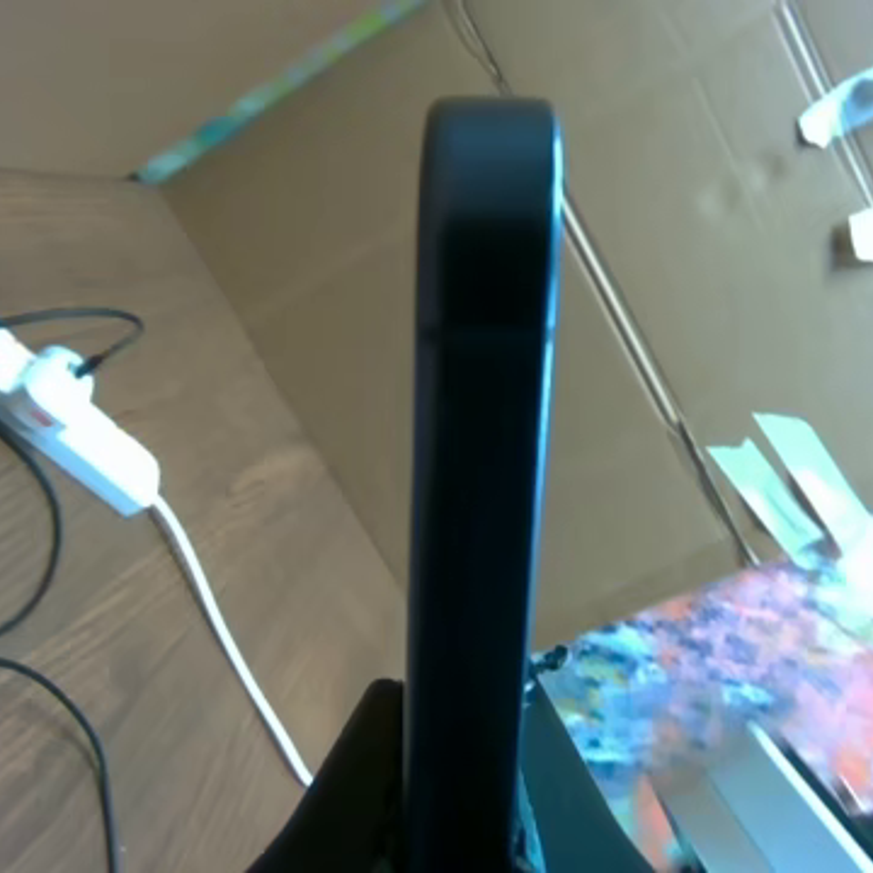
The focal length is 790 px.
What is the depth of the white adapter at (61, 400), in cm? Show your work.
Real size: about 6.6 cm
Opposite edges: (29, 444), (80, 377)
Apparent size = sqrt((80 - 29)^2 + (444 - 377)^2) = 84 px
Depth = focal length * real size / apparent size = 790 * 6.6 / 84 = 62.1 cm
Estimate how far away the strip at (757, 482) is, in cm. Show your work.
Real size: about 17.4 cm
Opposite edges: (729, 446), (809, 550)
Apparent size = sqrt((809 - 729)^2 + (550 - 446)^2) = 131 px
Depth = focal length * real size / apparent size = 790 * 17.4 / 131 = 104.9 cm
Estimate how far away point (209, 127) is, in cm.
97.0
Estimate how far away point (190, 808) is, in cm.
58.3
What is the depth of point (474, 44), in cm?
91.7
